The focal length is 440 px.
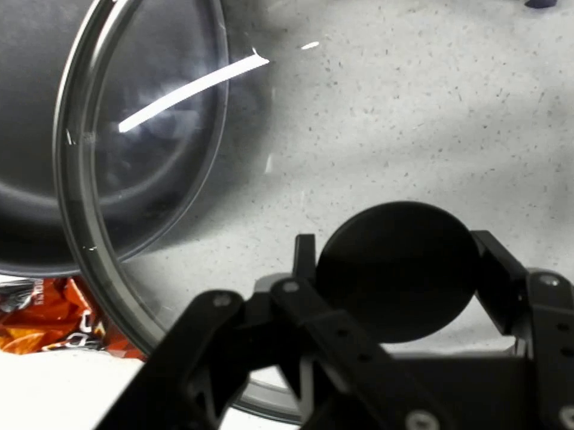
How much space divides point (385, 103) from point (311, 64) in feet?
0.18

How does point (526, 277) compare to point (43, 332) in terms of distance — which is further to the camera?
point (43, 332)

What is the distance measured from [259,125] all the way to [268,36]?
5.7 cm

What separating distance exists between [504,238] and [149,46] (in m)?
0.28

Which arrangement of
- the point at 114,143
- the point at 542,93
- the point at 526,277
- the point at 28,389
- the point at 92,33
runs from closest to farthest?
the point at 526,277
the point at 92,33
the point at 542,93
the point at 114,143
the point at 28,389

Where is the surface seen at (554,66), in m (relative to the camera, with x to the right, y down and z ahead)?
(0.167, -0.093, 0.263)

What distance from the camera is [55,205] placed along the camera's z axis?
0.33 metres

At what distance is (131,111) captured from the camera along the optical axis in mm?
296

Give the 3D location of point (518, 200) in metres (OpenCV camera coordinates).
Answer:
(0.164, -0.010, 0.300)

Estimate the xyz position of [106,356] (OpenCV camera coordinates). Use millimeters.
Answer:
(-159, 126, 399)

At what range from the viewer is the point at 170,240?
0.34 m

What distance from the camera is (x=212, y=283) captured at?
356 mm

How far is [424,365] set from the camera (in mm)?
89

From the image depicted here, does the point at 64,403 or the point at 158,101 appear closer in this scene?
the point at 158,101

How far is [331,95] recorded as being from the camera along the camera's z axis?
28.6 centimetres

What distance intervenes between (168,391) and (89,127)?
14.9 centimetres

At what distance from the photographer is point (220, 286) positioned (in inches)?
14.04

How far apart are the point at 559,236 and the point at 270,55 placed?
24.1 cm

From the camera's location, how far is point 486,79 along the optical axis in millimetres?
271

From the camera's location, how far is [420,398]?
0.07 metres

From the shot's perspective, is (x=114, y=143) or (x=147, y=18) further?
(x=114, y=143)

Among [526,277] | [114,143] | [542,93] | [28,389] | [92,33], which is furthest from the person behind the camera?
[28,389]

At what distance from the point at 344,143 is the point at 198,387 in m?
0.23
